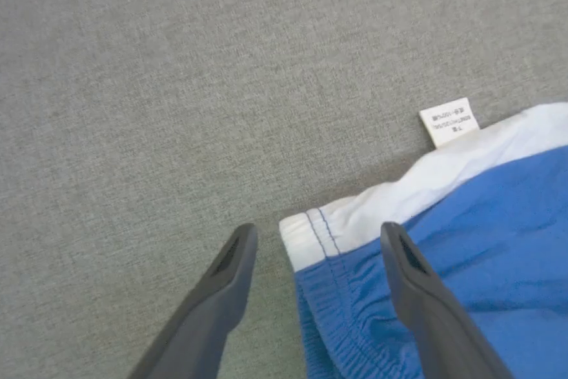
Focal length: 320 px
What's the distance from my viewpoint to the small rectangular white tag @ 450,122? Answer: Approximately 148 millimetres.
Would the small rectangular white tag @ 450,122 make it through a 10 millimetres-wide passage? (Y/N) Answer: N
